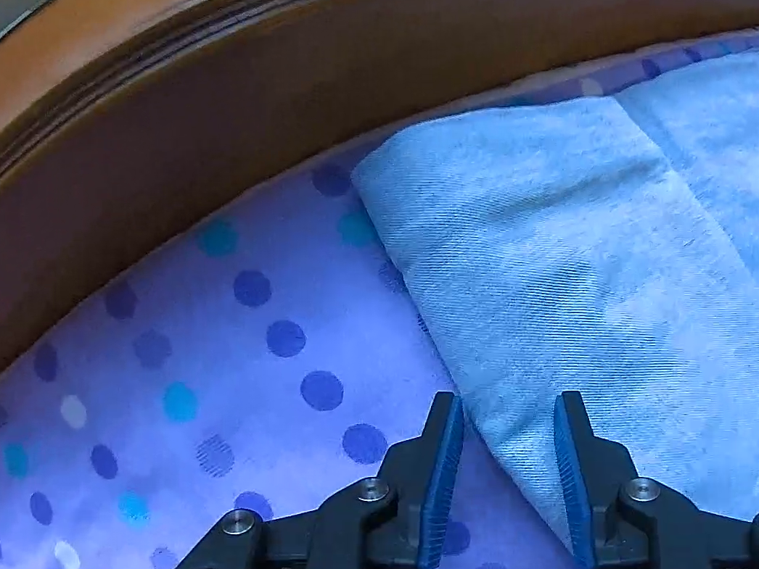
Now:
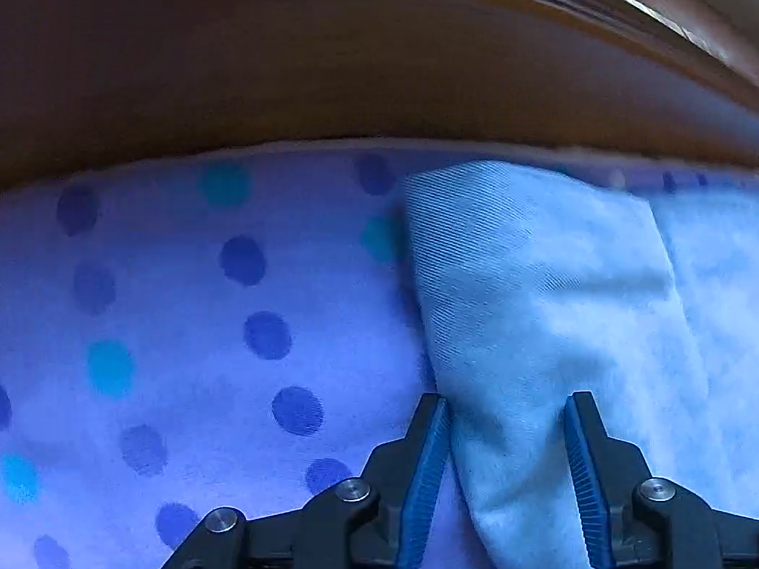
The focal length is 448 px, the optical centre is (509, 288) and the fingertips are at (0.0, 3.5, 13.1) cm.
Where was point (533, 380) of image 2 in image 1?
[501, 305]
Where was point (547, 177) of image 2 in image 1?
[473, 117]
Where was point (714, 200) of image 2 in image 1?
[709, 70]
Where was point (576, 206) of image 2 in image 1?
[516, 131]
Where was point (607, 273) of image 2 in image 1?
[569, 180]
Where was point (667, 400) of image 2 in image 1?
[697, 282]
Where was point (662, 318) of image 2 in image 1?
[665, 203]
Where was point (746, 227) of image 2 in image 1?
out of view
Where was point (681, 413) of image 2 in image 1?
[720, 291]
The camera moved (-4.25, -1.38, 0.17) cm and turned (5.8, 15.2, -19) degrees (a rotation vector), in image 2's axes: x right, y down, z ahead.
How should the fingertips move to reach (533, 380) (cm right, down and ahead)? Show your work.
In image 1: (501, 305)
Lens distortion: small
Corrected for the turn = (501, 305) rotated by (-5.8, -15.2, 19) degrees = (367, 328)
Parallax in x = 367 − 533 = -166 px
Pixels from centre = 367 − 509 = -142 px
Depth = (focal length × move right − pixels from centre × move ahead) / parallax = (448 × (-4.25) − (-142) × 0.17) / (-166) = (-1904 − (-24.14)) / (-166) = -1879.86 / (-166) = 11.3 cm
Right of the camera = (x − centre x) × depth / focal length = (533 − 509) × 11.3 / 448 = 0.6 cm
Down from the camera = (y − centre y) × depth / focal length = (380 − 288) × 11.3 / 448 = 2.3 cm
Offset = (right, down, depth) − fingertips = (0.6, 2.3, 11.3) − (0.0, 3.5, 13.1) = (0.6, -1.2, -1.8) cm
Would the fingertips close on that exact spot? maybe
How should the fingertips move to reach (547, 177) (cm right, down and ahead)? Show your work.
In image 1: (473, 117)
Lens distortion: small
Corrected for the turn = (473, 117) rotated by (-5.8, -15.2, 19) degrees = (406, 139)
Parallax in x = 406 − 547 = -141 px
Pixels from centre = 406 − 509 = -103 px
Depth = (focal length × move right − pixels from centre × move ahead) / parallax = (448 × (-4.25) − (-103) × 0.17) / (-141) = (-1904 − (-17.51)) / (-141) = -1886.49 / (-141) = 13.4 cm
Right of the camera = (x − centre x) × depth / focal length = (547 − 509) × 13.4 / 448 = 1.1 cm
Down from the camera = (y − centre y) × depth / focal length = (177 − 288) × 13.4 / 448 = -3.3 cm
Offset = (right, down, depth) − fingertips = (1.1, -3.3, 13.4) − (0.0, 3.5, 13.1) = (1.1, -6.8, 0.3) cm
Would the fingertips close on that exact spot? no
